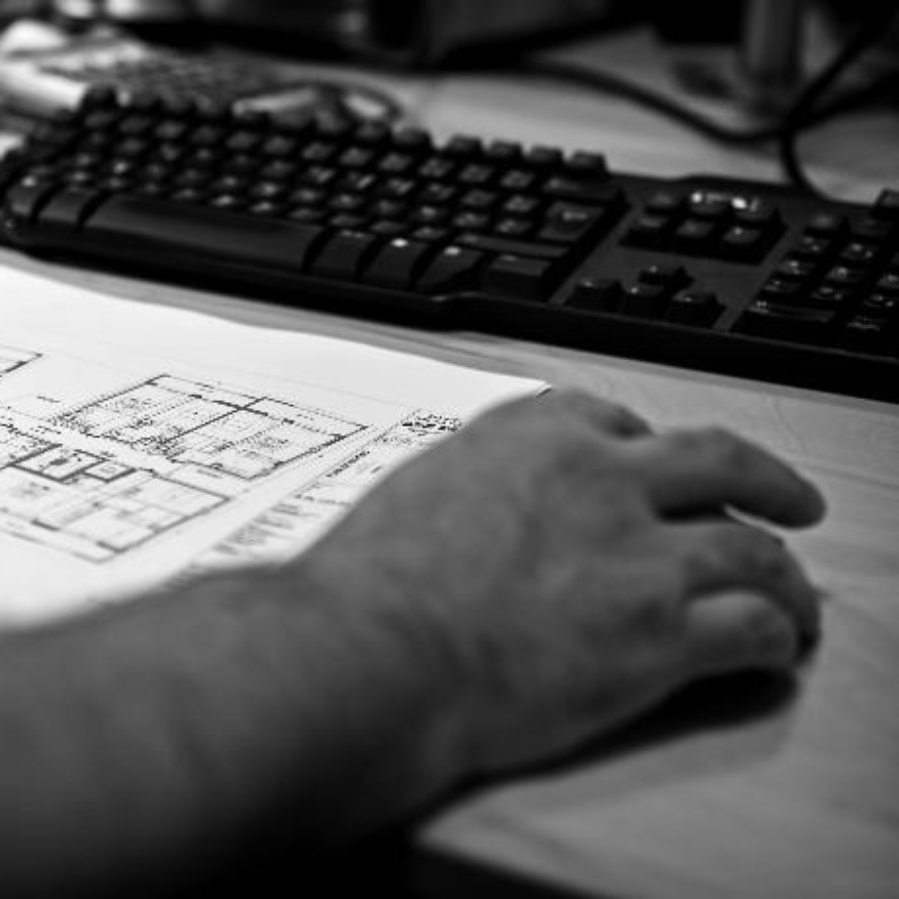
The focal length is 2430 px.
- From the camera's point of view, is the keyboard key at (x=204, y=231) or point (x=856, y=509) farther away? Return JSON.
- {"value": "keyboard key at (x=204, y=231)"}
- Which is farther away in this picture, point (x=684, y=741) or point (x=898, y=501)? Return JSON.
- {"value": "point (x=898, y=501)"}
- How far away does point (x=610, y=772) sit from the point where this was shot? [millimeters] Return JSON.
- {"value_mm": 740}
